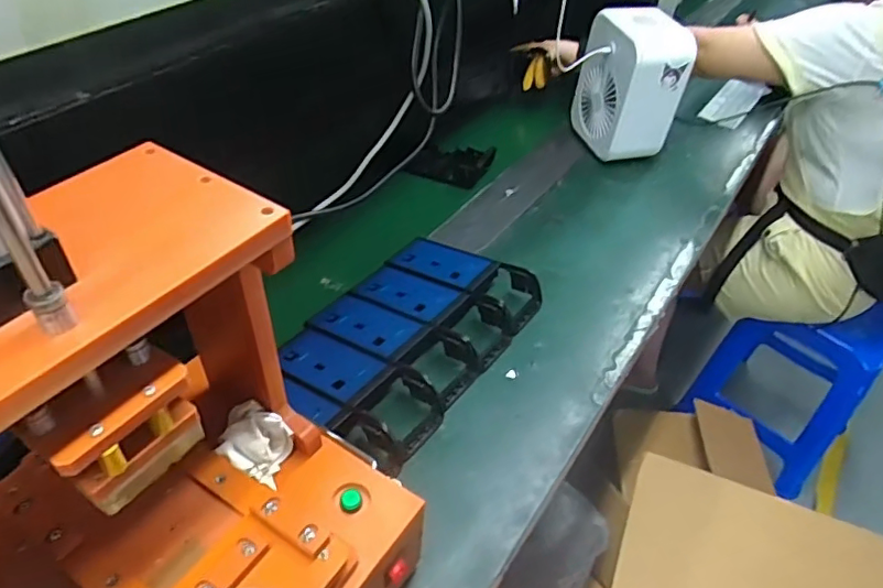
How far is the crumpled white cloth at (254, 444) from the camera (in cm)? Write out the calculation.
Edge pixels: (228, 415), (292, 450)
Physical size ≈ 5.8 cm
Apparent size = √((292 - 228)² + (450 - 415)²) = 73 px
Focal length ≈ 610 px
Depth = focal length · physical size / apparent size = 610 · 5.8 / 73 = 48.5 cm
